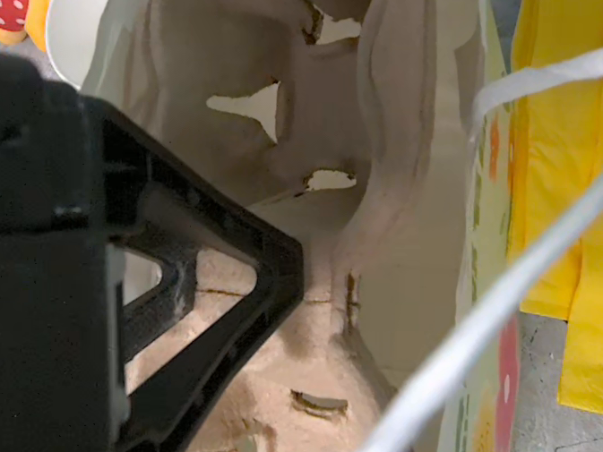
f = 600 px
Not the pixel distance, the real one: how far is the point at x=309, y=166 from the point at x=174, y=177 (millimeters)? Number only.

94

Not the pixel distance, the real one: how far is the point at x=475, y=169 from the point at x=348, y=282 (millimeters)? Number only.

41

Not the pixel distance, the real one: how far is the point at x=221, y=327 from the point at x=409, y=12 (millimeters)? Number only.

78

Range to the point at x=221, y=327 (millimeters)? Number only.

135

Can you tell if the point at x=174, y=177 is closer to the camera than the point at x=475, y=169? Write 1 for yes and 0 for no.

1

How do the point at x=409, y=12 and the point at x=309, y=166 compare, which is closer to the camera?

point at x=409, y=12

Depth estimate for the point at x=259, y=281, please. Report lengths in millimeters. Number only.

147

